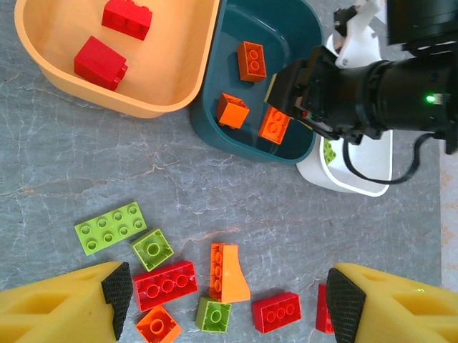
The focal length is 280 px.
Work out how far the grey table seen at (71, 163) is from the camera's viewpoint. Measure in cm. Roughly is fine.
28
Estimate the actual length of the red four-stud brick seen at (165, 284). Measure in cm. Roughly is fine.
6
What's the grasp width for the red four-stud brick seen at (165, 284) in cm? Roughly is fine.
3
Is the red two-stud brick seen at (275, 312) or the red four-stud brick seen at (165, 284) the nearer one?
red four-stud brick
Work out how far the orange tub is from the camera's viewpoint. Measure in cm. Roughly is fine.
34
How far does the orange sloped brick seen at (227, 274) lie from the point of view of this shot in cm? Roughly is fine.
32
